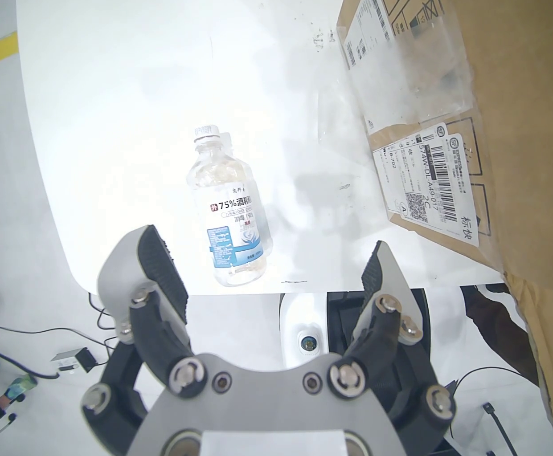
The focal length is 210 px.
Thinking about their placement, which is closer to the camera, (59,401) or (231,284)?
(231,284)

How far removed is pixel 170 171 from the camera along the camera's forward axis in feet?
0.916

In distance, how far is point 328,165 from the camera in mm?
270

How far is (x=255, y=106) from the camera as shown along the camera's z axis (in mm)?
257

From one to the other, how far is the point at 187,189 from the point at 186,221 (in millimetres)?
45

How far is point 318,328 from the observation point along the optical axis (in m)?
0.641

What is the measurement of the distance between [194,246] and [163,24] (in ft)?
0.916

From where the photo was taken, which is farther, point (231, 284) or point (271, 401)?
point (231, 284)

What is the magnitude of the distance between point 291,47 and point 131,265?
0.926 ft

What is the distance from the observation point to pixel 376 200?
0.277 m

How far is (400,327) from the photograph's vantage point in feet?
0.266

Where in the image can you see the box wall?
(504, 128)

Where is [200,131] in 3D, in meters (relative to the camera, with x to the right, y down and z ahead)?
(-0.080, -0.102, 0.222)

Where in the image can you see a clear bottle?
[226, 210]

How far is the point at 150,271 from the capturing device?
8.9 centimetres

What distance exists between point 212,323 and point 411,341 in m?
1.135

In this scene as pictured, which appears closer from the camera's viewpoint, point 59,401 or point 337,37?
point 337,37

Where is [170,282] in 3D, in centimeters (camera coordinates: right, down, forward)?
(-5.1, 2.6, 10.0)

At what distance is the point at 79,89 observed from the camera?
0.257 meters
